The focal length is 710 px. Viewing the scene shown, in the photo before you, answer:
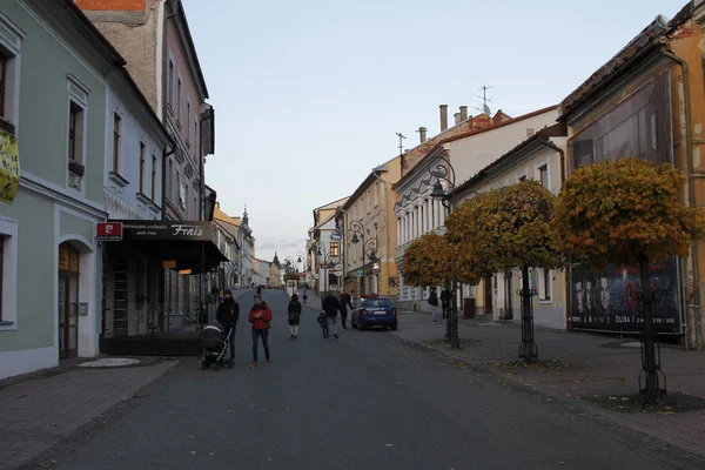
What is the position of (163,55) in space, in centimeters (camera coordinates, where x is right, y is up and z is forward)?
(-706, 670, 2653)

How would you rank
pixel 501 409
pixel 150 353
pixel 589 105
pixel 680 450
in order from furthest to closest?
1. pixel 589 105
2. pixel 150 353
3. pixel 501 409
4. pixel 680 450

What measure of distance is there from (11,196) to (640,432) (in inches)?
273

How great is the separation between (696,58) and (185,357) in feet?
47.2

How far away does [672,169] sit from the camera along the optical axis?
9734 millimetres

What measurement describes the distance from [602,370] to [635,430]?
5811 mm

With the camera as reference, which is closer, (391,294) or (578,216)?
(578,216)

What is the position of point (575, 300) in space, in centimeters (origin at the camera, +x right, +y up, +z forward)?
(728, -213, 2319)

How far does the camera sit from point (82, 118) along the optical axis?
16.3 m

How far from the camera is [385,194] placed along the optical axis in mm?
55062

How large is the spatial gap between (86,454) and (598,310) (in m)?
17.4

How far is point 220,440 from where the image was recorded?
7887mm

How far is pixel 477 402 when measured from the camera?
35.0ft

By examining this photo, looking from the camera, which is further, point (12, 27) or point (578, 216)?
point (12, 27)

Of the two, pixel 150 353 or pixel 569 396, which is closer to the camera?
pixel 569 396

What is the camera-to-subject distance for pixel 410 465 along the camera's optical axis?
21.6ft

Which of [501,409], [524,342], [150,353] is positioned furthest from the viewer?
[150,353]

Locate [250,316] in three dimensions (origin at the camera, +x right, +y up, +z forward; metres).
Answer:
(-2.41, -1.93, 16.80)

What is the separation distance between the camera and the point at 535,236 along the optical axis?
14.2 metres

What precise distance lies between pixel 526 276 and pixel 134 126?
12613 mm

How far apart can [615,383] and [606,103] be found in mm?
10884

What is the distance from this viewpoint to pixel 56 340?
576 inches

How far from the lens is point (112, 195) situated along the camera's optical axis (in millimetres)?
18672
